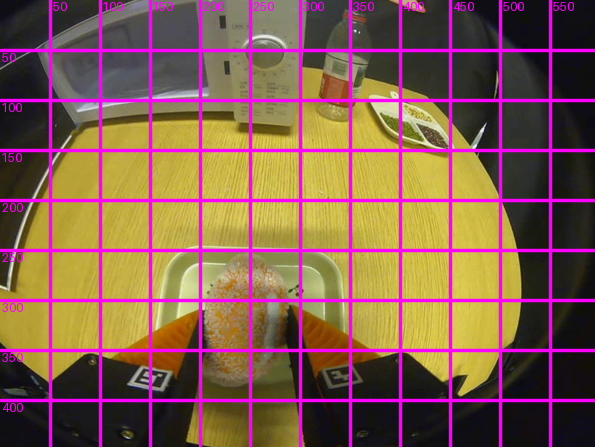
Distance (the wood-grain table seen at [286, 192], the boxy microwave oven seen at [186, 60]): 26.4 cm
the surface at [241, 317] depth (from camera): 11.5 cm
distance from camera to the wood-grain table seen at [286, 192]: 24.8 cm
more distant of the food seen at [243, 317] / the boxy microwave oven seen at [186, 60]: the boxy microwave oven
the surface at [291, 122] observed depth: 27.7 cm
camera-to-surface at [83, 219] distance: 18.9 cm
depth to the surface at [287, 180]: 25.6 cm
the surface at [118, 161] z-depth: 23.8 cm
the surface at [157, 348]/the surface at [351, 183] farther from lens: the surface at [351, 183]
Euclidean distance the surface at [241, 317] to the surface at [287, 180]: 18.3 cm
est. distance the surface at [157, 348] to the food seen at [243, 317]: 5.1 cm
